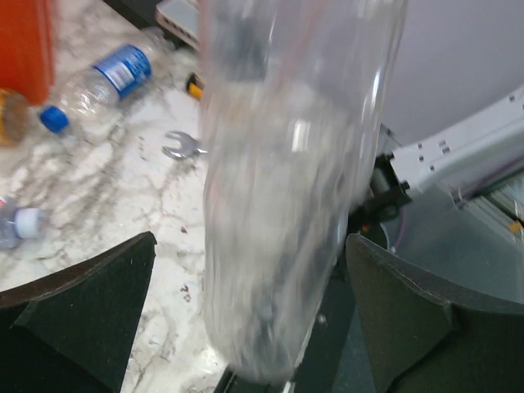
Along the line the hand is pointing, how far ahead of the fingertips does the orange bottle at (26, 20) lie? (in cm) 27.2 centimetres
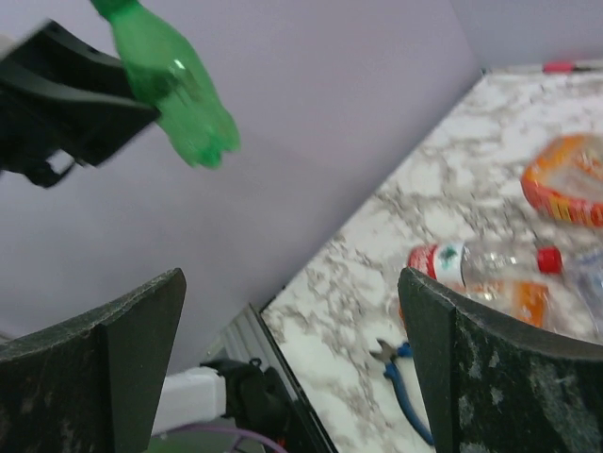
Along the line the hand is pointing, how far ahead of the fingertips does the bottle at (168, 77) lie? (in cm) 17.8 centimetres
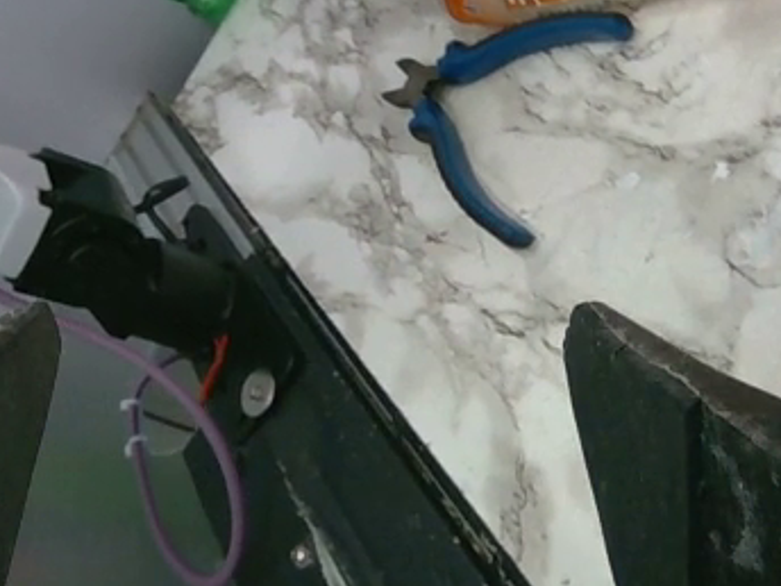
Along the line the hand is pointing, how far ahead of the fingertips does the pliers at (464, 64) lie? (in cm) 27.6 centimetres
